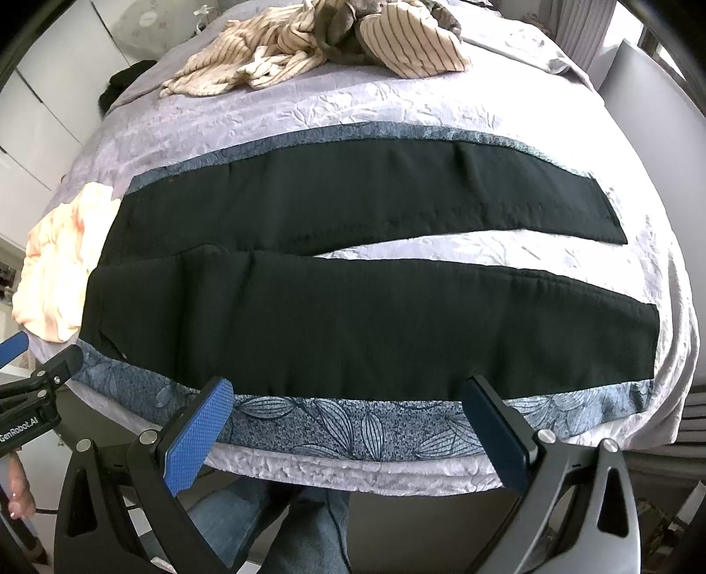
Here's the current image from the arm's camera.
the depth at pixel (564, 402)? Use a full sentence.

The z-distance from the camera to pixel (564, 402) is 18.4 centimeters.

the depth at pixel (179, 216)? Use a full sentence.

The z-distance from the camera to pixel (179, 216) is 27.4 centimeters.

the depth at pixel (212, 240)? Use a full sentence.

The z-distance from the camera to pixel (212, 240) is 25.1 centimeters.

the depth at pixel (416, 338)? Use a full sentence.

The z-distance from the camera to pixel (416, 338) is 20.2 centimeters.

